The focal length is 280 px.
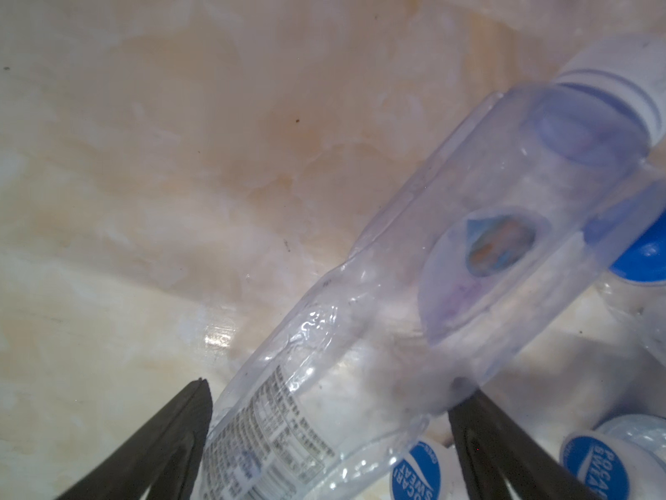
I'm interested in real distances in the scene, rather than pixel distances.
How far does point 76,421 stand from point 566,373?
0.789ft

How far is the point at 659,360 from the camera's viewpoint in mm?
156

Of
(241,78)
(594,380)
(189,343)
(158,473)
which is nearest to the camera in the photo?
(158,473)

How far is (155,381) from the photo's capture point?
0.127 metres

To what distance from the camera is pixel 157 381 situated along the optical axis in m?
0.127

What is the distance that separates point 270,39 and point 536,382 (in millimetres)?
193

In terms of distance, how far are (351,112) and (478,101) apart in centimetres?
5.0

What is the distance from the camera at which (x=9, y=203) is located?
0.099 meters

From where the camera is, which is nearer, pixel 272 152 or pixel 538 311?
pixel 272 152

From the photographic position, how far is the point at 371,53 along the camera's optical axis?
9.8 cm

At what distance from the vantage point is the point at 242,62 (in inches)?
3.72

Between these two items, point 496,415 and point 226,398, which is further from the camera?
point 226,398

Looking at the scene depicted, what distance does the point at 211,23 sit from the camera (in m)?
0.090

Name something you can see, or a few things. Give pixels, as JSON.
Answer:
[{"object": "clear bottle", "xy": [464, 242]}]

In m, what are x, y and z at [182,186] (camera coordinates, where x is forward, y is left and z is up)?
(0.104, 0.057, 0.023)

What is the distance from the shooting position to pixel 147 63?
9.1 centimetres

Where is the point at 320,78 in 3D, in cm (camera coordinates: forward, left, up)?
(9.9, 0.5, 5.8)

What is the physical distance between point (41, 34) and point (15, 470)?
17.6 cm
